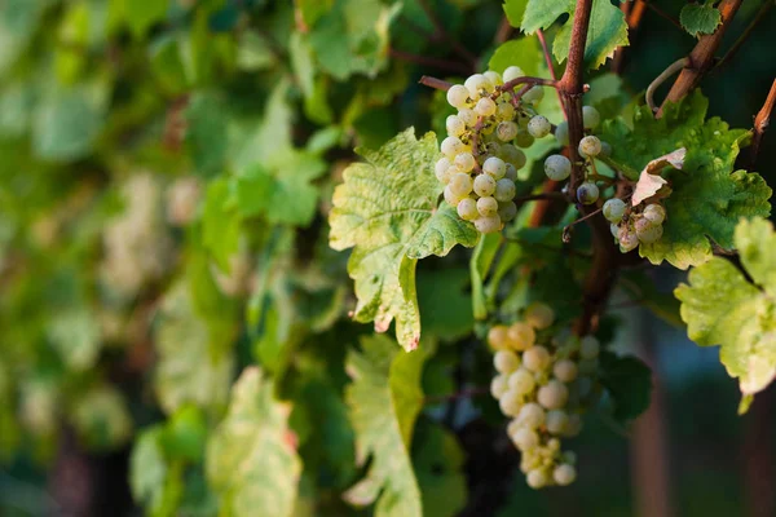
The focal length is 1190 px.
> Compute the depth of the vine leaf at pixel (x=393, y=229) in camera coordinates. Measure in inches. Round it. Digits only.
27
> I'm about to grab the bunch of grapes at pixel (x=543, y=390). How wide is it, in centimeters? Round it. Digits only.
7
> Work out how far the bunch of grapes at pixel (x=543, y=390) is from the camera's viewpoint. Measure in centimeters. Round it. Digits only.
75
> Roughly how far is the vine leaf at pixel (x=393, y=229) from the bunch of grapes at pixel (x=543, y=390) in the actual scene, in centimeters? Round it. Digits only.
15
